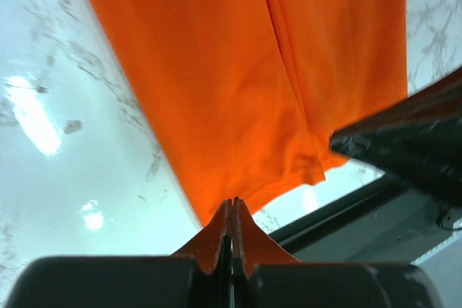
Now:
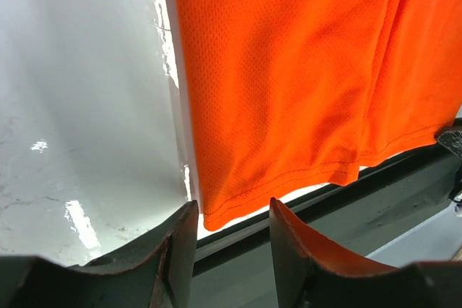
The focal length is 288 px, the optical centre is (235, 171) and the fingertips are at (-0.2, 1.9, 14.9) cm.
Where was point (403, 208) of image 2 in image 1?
[383, 242]
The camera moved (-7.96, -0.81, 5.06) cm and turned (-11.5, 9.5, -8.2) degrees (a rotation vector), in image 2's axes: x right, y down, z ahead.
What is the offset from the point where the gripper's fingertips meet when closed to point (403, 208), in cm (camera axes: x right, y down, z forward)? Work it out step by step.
Match in image 1: (383, 242)
Lens distortion: small
Corrected for the turn = (383, 242) rotated by (11.5, -9.5, 8.2) degrees = (317, 195)
Disparity in x = 317 - 403 = -86 px
Pixels from centre = 317 - 235 = 82 px
Depth = (focal length · move right - pixels from centre · move ahead) / disparity = (288 · (-7.96) - 82 · 5.06) / (-86) = (-2292.48 - 414.92) / (-86) = -2707.4 / (-86) = 31.5 cm
Right of the camera ≈ 18.7 cm
Down from the camera ≈ 4.0 cm
Offset = (right, down, depth) - fingertips = (18.7, 4.0, 31.5) - (-0.2, 1.9, 14.9) = (18.9, 2.1, 16.6) cm
Would the fingertips close on that exact spot? no
